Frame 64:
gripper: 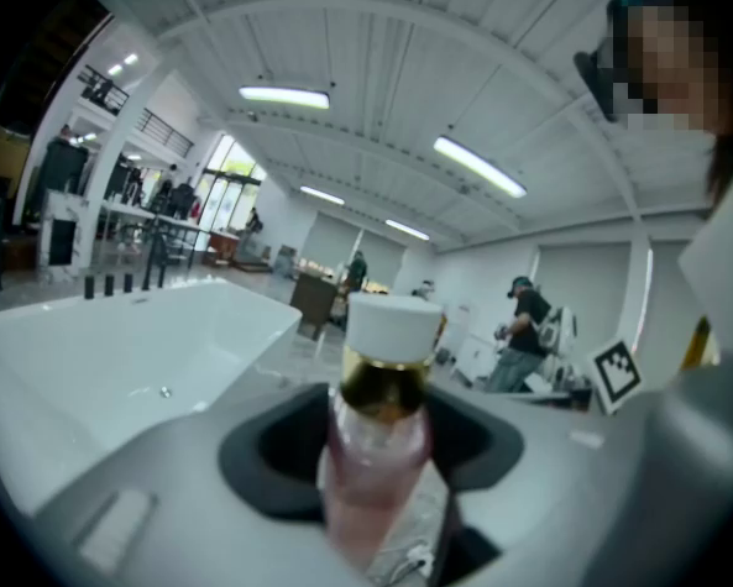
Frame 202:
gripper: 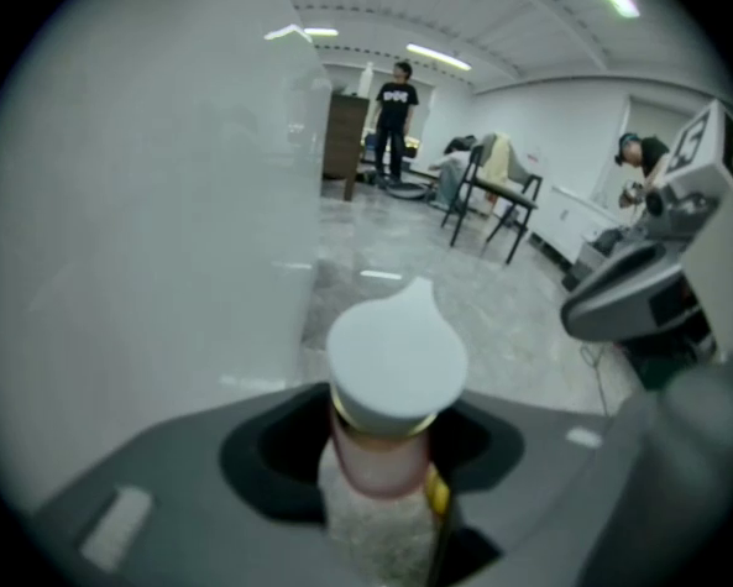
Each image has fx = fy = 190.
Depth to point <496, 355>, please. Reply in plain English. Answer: It's about 0.51 m away.
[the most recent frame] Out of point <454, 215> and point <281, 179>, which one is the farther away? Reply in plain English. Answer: point <454, 215>
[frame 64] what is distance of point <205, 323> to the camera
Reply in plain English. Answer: 1.04 m or so.
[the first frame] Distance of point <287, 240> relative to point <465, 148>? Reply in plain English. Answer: ~5.52 m
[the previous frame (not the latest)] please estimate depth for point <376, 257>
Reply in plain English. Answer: The camera is 5.93 m from point <376, 257>.
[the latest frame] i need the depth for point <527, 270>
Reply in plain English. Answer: Estimated at 1.12 m.
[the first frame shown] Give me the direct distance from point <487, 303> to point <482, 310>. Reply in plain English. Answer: approx 0.17 m
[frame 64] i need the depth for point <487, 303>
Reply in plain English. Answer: The camera is 3.13 m from point <487, 303>.
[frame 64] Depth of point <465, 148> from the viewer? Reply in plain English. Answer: I'd estimate 1.46 m.
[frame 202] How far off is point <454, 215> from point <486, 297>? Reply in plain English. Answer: It comes to 1.30 m.
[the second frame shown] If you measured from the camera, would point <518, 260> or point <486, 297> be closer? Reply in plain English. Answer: The nearer one is point <486, 297>.
